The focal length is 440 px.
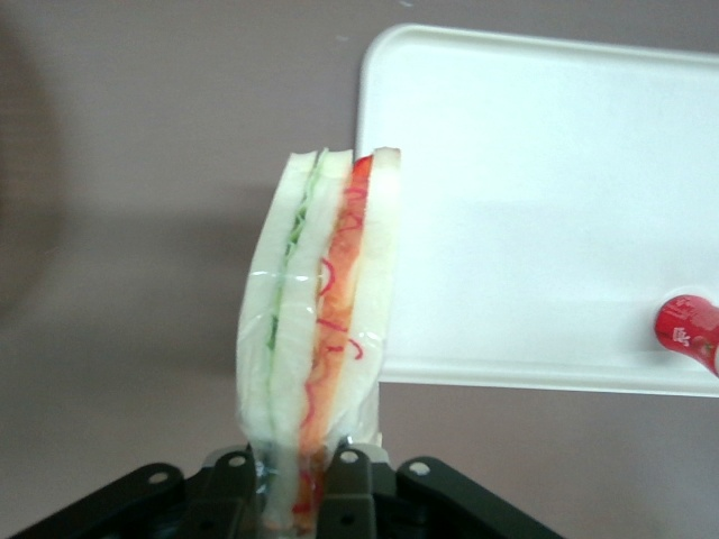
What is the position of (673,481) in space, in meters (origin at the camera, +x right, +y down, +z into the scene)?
(0.289, 0.191, 0.403)

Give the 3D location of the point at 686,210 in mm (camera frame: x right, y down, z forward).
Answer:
(258, -52, 344)

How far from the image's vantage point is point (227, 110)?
12.46 inches

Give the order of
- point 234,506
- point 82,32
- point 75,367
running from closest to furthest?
point 234,506, point 82,32, point 75,367

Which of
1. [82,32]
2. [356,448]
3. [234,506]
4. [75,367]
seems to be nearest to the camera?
[234,506]

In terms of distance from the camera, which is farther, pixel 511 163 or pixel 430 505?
pixel 511 163

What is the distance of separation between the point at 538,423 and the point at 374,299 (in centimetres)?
31.7

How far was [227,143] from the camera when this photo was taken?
0.321 metres

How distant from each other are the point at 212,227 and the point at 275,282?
220 mm

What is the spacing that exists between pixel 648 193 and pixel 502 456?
25.3cm

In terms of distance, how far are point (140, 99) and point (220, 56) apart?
0.066 metres

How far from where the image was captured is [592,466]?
39.6 centimetres

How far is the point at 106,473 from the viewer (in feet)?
1.238

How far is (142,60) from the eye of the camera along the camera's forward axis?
30.7cm

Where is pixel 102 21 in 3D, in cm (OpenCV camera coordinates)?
(-18.0, -17.6, 30.0)

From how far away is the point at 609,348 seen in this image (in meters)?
0.367

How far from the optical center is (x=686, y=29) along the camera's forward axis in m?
0.317

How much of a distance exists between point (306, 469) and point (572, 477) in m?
0.372

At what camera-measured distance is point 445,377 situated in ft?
1.202

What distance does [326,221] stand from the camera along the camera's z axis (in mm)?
146

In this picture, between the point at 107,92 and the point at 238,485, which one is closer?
the point at 238,485

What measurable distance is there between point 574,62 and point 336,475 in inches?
13.16

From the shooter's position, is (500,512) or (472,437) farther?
(472,437)
